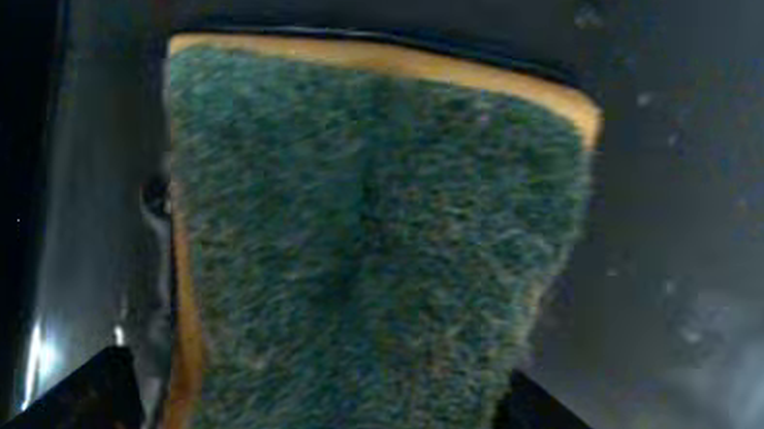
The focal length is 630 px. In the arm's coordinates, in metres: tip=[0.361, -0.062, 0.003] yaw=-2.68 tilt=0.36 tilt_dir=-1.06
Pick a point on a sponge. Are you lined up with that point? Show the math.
Sponge: pixel (382, 160)
Where the gripper would land: (290, 384)
Error right in the image: about 0.011 m
Error up in the image: about 0.036 m
Image right, in the arm's axes = (cos(yaw), sin(yaw)) = (cos(-2.68), sin(-2.68)) = (-0.895, -0.445)
Image up, in the arm's axes = (-sin(yaw), cos(yaw)) = (0.445, -0.895)
Move = error right * image right + error up * image up = 0.011 * (-0.895, -0.445) + 0.036 * (0.445, -0.895) = (0.006, -0.037) m
Target = tip + move = (0.361, -0.062) + (0.006, -0.037) = (0.367, -0.099) m
Length of the move = sqrt(0.006^2 + (-0.037)^2) = 0.037 m
Lined up (within 0.02 m)? 0.037 >= 0.02, so no
